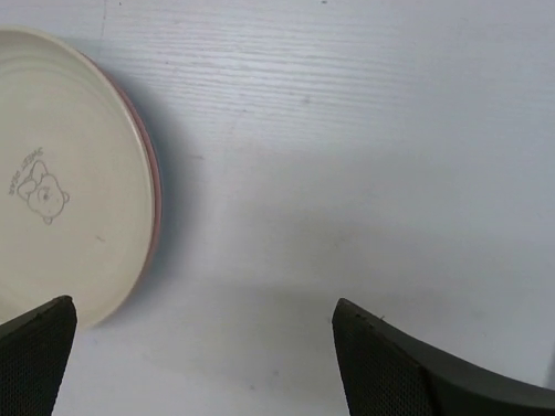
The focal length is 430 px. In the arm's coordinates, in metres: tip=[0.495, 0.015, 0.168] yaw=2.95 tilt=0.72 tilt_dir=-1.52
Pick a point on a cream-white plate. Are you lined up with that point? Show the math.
Cream-white plate: at (30, 174)
Where the gripper would land if lowered vertically: (259, 242)
Offset right in the picture: about -0.172 m
Offset up in the picture: about 0.044 m
Picture right, in the arm's axes = (cos(yaw), sin(yaw)) = (cos(2.95), sin(2.95)) = (-0.982, 0.190)
Picture up, in the arm's axes = (-sin(yaw), cos(yaw)) = (-0.190, -0.982)
Move = offset right * picture right + offset up * picture up = -0.172 * (-0.982, 0.190) + 0.044 * (-0.190, -0.982) = (0.161, -0.076) m
New position = tip + move = (0.495, 0.015) + (0.161, -0.076) = (0.656, -0.061) m
Distance to move = sqrt(0.161^2 + (-0.076)^2) = 0.178 m
Lined up (within 0.02 m)? 0.178 >= 0.02, so no
